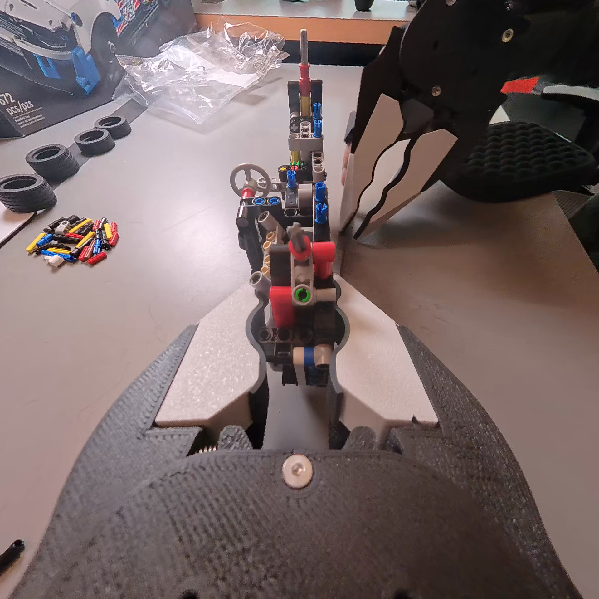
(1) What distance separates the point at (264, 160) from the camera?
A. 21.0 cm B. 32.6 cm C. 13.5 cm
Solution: B
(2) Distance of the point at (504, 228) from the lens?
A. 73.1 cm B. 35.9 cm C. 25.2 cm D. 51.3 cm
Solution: C
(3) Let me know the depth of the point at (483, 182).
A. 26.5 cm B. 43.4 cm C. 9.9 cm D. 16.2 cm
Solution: A
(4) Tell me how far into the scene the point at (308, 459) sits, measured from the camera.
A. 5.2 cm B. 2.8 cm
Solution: A
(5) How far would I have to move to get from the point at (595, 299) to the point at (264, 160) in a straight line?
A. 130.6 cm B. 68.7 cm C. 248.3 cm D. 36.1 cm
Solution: D
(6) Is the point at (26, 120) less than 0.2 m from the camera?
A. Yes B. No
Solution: B
